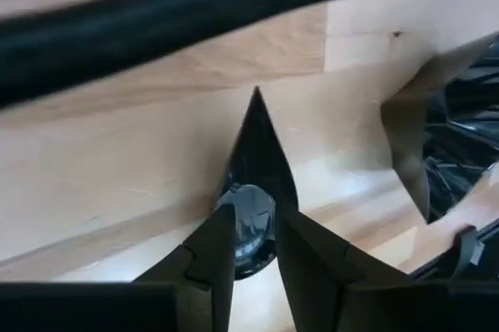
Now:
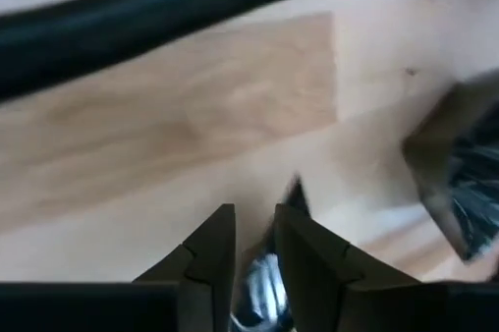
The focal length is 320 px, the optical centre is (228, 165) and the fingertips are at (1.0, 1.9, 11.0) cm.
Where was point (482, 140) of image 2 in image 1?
[453, 112]
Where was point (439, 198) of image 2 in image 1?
[411, 160]
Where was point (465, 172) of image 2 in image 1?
[435, 141]
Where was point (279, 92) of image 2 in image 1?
[272, 32]
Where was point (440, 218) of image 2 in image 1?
[410, 184]
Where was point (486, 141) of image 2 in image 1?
[457, 113]
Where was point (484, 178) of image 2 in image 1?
[452, 149]
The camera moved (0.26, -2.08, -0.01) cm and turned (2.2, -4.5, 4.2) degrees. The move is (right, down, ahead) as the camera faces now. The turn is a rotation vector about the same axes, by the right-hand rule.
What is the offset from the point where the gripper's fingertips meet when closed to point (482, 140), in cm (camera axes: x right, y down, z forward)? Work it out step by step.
Same point in image 1: (453, 112)
Lens distortion: small
Without the rotation = (453, 112) rotated by (-2.2, 4.5, -4.2) degrees = (487, 104)
Disparity in y = 104 - 140 = -36 px
Pixels from centre = 104 - 165 = -61 px
Depth = (focal length * move down - pixels from centre * move ahead) / disparity = (320 * (-2.08) - (-61) * (-0.01)) / (-36) = (-665.6 - 0.61) / (-36) = -666.21 / (-36) = 18.5 cm
Right of the camera ~ 15.0 cm
Down from the camera ~ -1.4 cm
Offset = (right, down, depth) - fingertips = (15.0, -1.4, 18.5) - (1.0, 1.9, 11.0) = (14.0, -3.3, 7.5) cm
Between the fingers? no
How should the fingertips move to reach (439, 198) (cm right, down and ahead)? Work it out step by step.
Same point in image 1: (411, 160)
Lens distortion: small
Without the rotation = (411, 160) rotated by (-2.2, 4.5, -4.2) degrees = (445, 157)
Disparity in y = 157 - 198 = -41 px
Pixels from centre = 157 - 165 = -8 px
Depth = (focal length * move down - pixels from centre * move ahead) / disparity = (320 * (-2.08) - (-8) * (-0.01)) / (-41) = (-665.6 - 0.08) / (-41) = -665.68 / (-41) = 16.2 cm
Right of the camera ~ 10.9 cm
Down from the camera ~ 1.7 cm
Offset = (right, down, depth) - fingertips = (10.9, 1.7, 16.2) - (1.0, 1.9, 11.0) = (9.9, -0.2, 5.2) cm
Between the fingers? no
